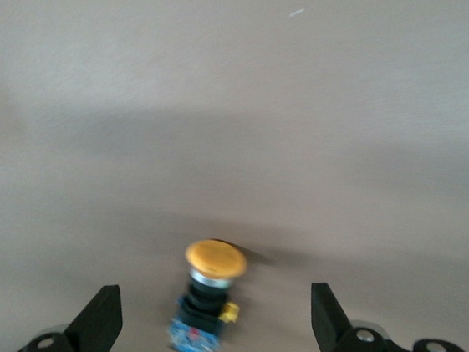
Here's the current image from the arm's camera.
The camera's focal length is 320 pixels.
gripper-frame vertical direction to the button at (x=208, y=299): down
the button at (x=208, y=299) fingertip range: 6 centimeters
